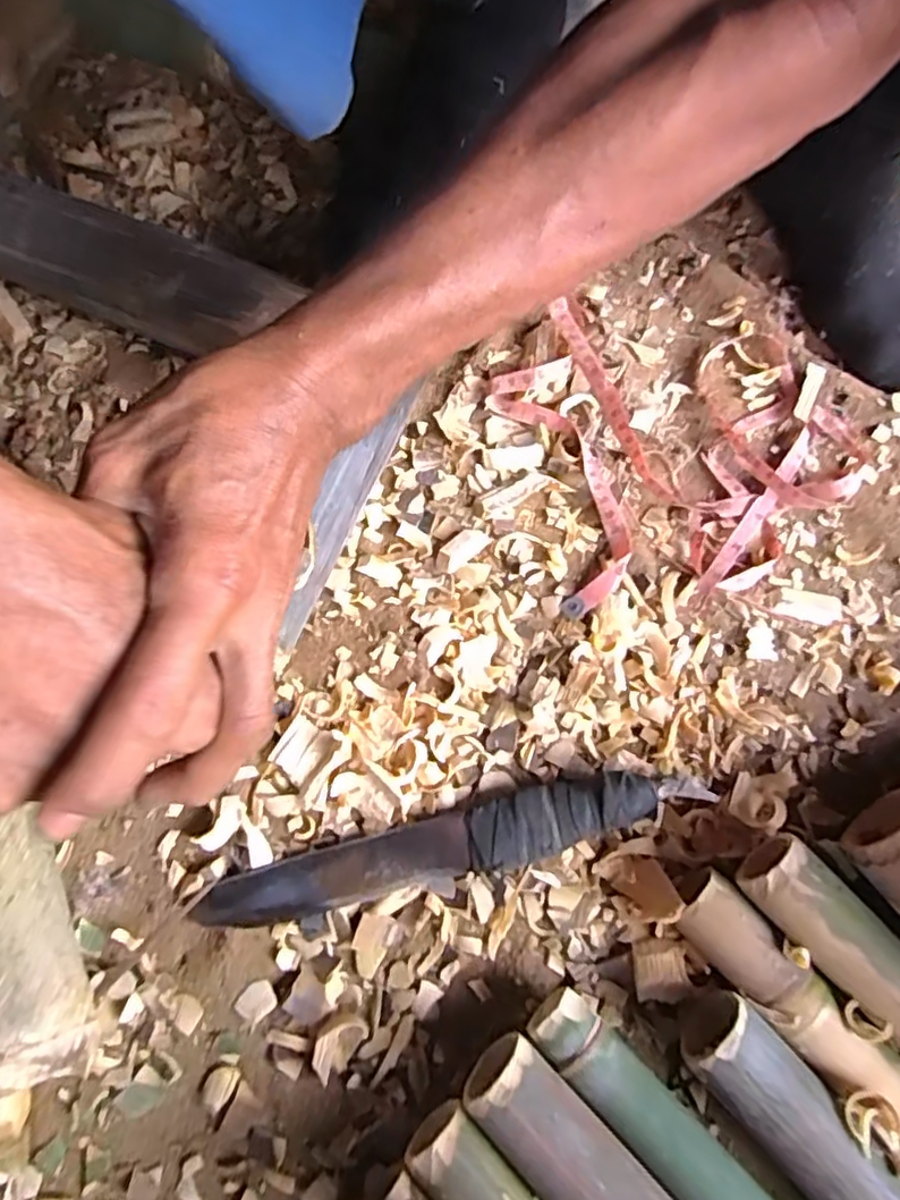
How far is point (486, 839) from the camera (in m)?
0.380
